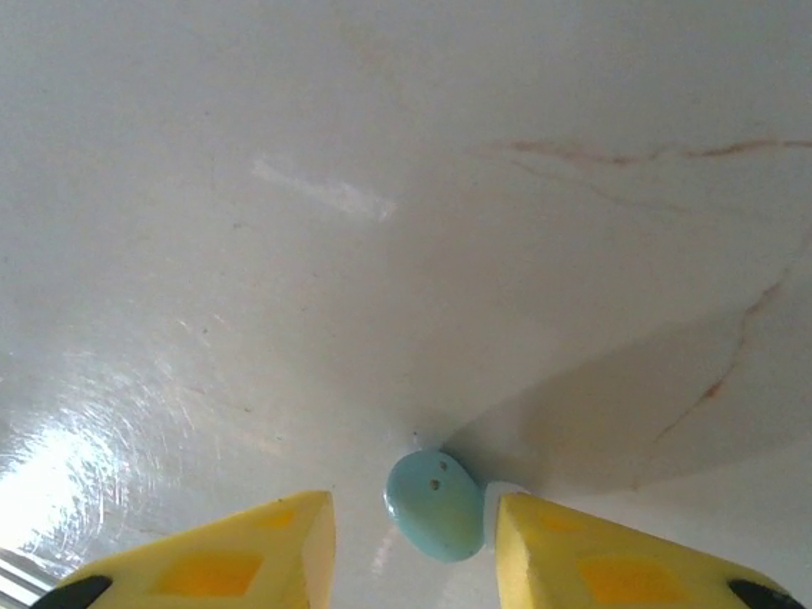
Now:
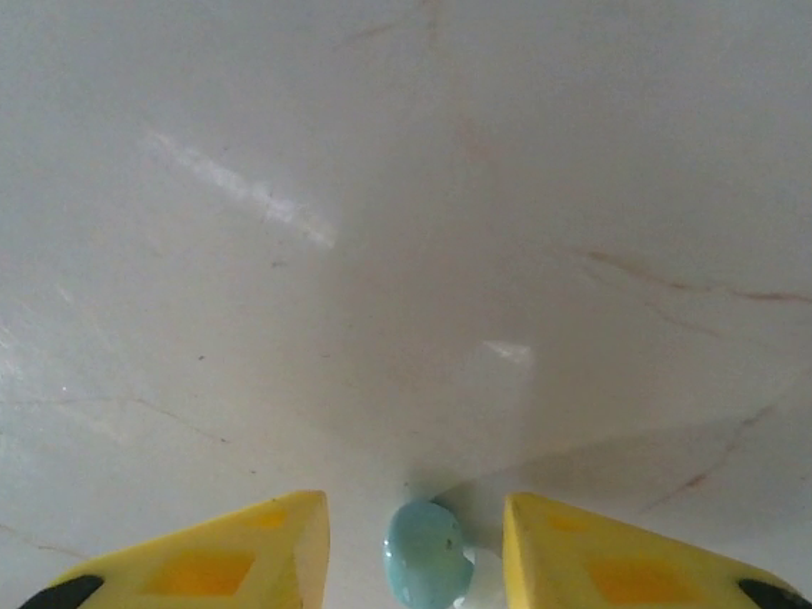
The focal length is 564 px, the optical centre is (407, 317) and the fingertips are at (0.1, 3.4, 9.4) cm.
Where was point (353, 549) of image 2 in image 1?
[369, 508]
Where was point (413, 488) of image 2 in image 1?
[421, 435]
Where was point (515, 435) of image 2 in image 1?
[502, 363]
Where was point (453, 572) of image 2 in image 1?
[462, 521]
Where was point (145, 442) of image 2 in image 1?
[185, 420]
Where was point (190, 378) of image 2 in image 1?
[202, 352]
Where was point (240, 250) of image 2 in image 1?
[205, 219]
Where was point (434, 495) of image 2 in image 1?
[442, 441]
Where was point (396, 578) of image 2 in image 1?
[406, 530]
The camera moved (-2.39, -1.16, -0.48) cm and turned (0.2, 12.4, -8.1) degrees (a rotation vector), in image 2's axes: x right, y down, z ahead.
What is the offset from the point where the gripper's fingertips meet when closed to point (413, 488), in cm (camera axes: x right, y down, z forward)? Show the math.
In image 1: (421, 435)
Lens distortion: small
Without the rotation = (421, 435) rotated by (-0.2, -12.4, 8.1) degrees = (280, 432)
Disparity in x = 280 - 413 = -133 px
Pixels from centre = 280 - 407 = -127 px
Depth = (focal length * move right - pixels from centre * move ahead) / disparity = (564 * (-2.39) - (-127) * (-0.48)) / (-133) = (-1347.96 - 60.96) / (-133) = -1408.92 / (-133) = 10.6 cm
Right of the camera = (x - centre x) * depth / focal length = (413 - 407) * 10.6 / 564 = 0.1 cm
Down from the camera = (y - centre y) * depth / focal length = (488 - 317) * 10.6 / 564 = 3.2 cm
From the fingertips = (right, down, depth) - fingertips = (0.1, 3.2, 10.6) - (0.1, 3.4, 9.4) = (0.0, -0.2, 1.2) cm
Would closing now pinch that exact spot? maybe
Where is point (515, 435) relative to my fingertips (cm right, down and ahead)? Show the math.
In image 1: (502, 363)
Lens distortion: small
Without the rotation = (502, 363) rotated by (-0.2, -12.4, 8.1) degrees = (372, 369)
Disparity in x = 372 - 515 = -143 px
Pixels from centre = 372 - 407 = -35 px
Depth = (focal length * move right - pixels from centre * move ahead) / disparity = (564 * (-2.39) - (-35) * (-0.48)) / (-143) = (-1347.96 - 16.8) / (-143) = -1364.76 / (-143) = 9.5 cm
Right of the camera = (x - centre x) * depth / focal length = (515 - 407) * 9.5 / 564 = 1.8 cm
Down from the camera = (y - centre y) * depth / focal length = (435 - 317) * 9.5 / 564 = 2.0 cm
From the fingertips = (right, down, depth) - fingertips = (1.8, 2.0, 9.5) - (0.1, 3.4, 9.4) = (1.7, -1.4, 0.1) cm
Would closing now pinch that exact spot? maybe
